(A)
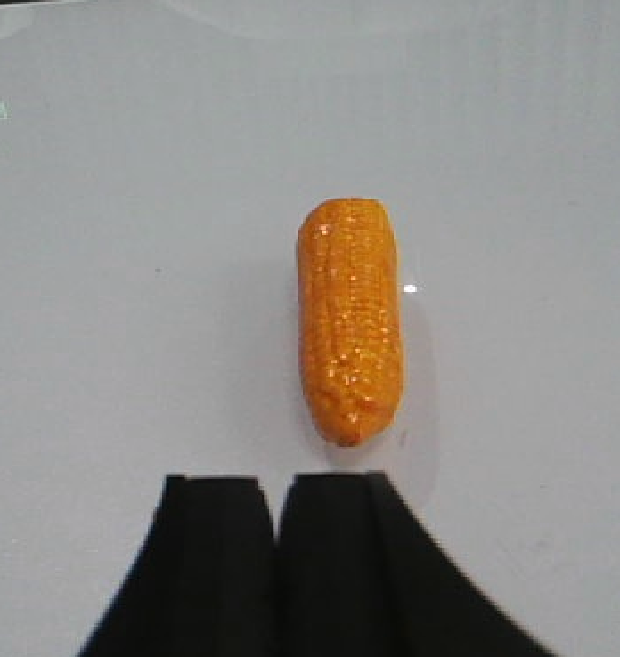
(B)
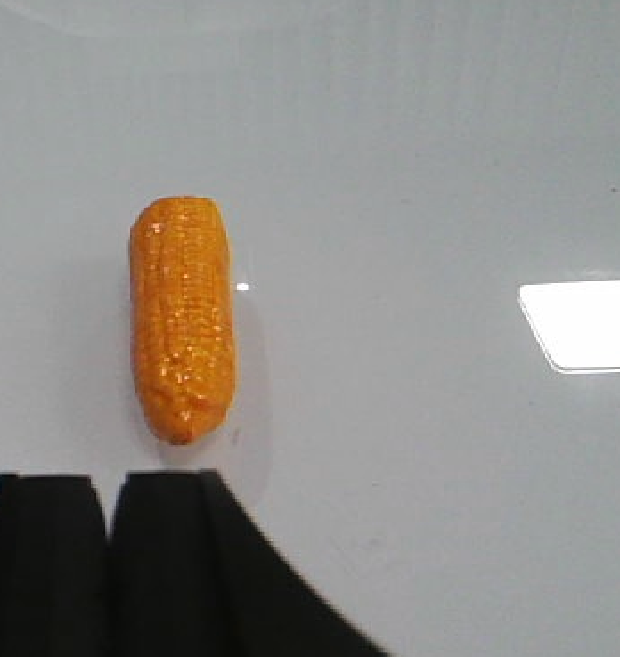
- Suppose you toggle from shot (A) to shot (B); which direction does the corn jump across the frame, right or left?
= left
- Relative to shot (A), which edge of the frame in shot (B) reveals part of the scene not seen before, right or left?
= right
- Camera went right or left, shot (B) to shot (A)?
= left
